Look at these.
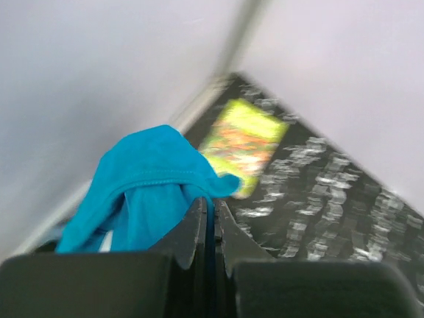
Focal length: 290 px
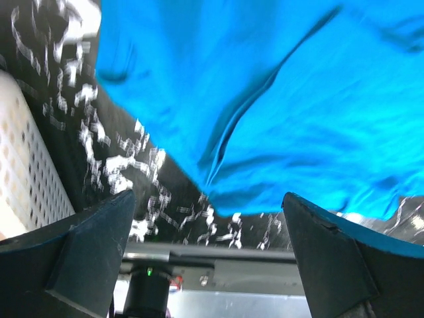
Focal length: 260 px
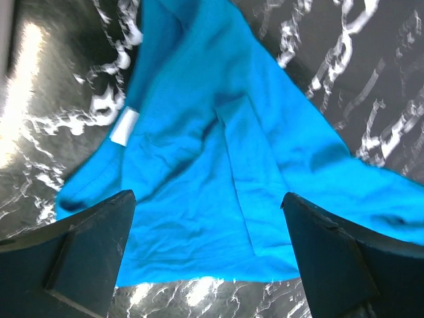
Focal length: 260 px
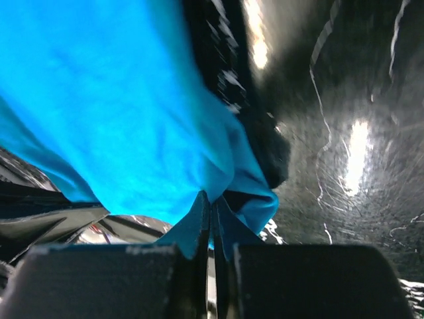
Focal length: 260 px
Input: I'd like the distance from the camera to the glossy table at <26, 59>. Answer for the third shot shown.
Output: 5.5 inches
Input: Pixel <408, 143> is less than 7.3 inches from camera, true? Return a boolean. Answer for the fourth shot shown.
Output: true
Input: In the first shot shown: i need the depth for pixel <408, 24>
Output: 16.9 inches
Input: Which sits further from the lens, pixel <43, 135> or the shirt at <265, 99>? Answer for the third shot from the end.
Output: pixel <43, 135>
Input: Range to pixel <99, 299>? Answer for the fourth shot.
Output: 1.2 inches
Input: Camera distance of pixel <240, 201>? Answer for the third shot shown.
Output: 9.0 inches
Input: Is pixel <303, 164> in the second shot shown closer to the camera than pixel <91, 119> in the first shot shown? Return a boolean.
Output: true
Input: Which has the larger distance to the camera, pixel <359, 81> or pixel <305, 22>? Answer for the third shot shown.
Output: pixel <359, 81>
